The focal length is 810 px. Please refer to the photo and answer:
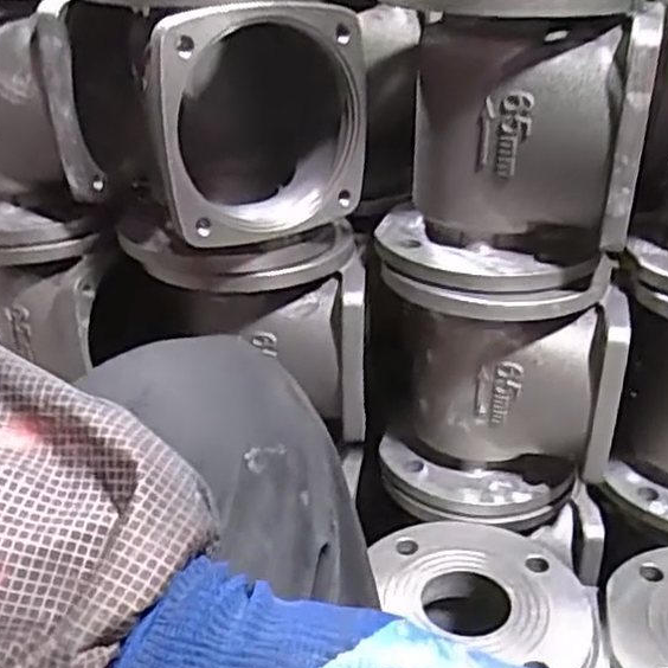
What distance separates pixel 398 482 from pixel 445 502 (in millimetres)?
43

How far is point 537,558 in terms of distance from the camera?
610 millimetres

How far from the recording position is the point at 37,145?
62.9 centimetres

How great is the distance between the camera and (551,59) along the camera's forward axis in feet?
1.680

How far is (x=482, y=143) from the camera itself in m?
0.561

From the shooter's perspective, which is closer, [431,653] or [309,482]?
[431,653]

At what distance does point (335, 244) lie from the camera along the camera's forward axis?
650 mm

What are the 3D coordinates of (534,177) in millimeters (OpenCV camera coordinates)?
(134, -105, 542)

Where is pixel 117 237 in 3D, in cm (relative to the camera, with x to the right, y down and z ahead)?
(-16.6, -7.4, 63.8)

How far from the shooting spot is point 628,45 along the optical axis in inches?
19.21

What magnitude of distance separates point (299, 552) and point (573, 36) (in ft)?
1.172

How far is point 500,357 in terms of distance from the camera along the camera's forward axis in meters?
0.616

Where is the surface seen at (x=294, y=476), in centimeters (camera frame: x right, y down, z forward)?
(-1.6, 5.9, 33.5)

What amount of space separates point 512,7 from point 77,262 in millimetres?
396

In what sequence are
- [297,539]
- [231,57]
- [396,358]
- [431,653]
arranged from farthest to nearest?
[396,358] > [231,57] > [297,539] > [431,653]

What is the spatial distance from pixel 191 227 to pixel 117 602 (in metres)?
0.355

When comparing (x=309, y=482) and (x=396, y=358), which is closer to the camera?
(x=309, y=482)

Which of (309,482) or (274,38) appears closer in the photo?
(309,482)

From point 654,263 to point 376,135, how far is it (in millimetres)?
312

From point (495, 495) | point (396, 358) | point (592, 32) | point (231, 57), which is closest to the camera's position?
point (592, 32)

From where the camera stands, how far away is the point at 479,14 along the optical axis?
1.554 feet

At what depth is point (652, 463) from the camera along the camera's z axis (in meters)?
0.647

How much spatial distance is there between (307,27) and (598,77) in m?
0.185
